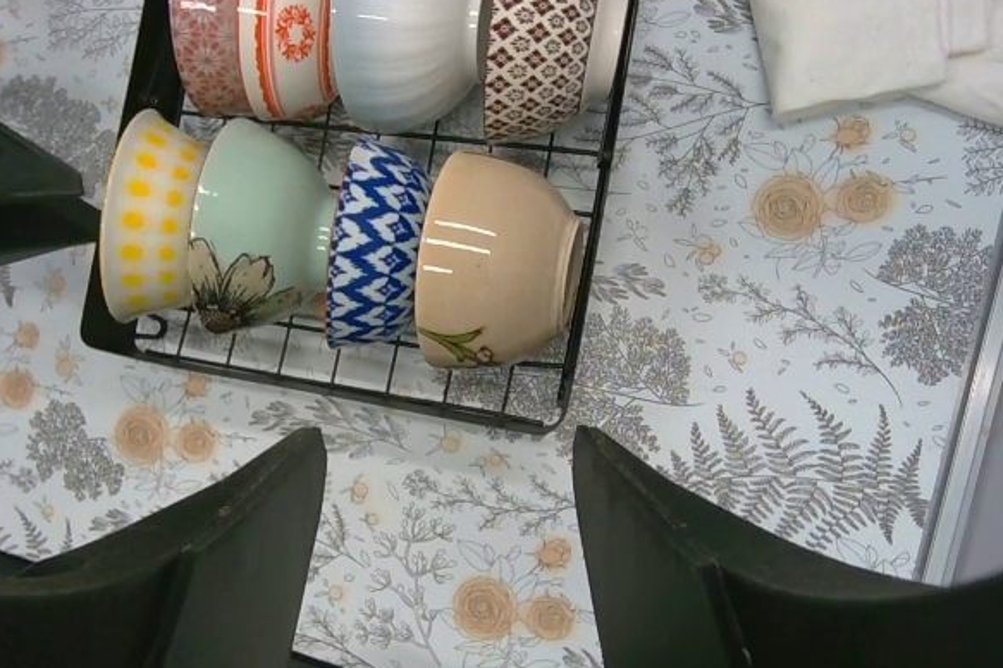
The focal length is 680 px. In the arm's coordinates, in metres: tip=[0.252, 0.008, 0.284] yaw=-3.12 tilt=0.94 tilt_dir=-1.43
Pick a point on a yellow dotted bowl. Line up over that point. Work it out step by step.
Yellow dotted bowl: pixel (160, 159)
Going straight down, the gripper lands at: (529, 413)
Error right in the image ≈ -0.179 m
Error up in the image ≈ 0.132 m
Image right, in the arm's axes = (cos(yaw), sin(yaw)) = (cos(-3.12), sin(-3.12)) = (-1.000, -0.022)
Image up, in the arm's axes = (-sin(yaw), cos(yaw)) = (0.022, -1.000)
Move = error right * image right + error up * image up = -0.179 * (-1.000, -0.022) + 0.132 * (0.022, -1.000) = (0.182, -0.128) m
Goal = tip + move = (0.252, 0.008) + (0.182, -0.128) = (0.434, -0.120) m
Distance to move = sqrt(0.182^2 + (-0.128)^2) = 0.223 m
Already lined up (within 0.02 m)? 0.223 >= 0.02, so no
